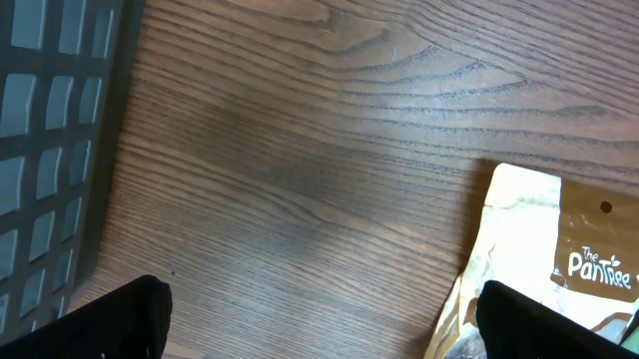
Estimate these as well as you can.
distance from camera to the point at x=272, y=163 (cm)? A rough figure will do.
23cm
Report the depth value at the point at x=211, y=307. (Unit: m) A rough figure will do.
0.26m
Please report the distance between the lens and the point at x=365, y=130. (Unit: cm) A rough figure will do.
22cm
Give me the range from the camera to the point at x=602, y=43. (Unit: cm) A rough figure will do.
20cm
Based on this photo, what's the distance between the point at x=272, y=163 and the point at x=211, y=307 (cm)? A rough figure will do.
13cm
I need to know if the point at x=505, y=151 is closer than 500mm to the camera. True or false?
true
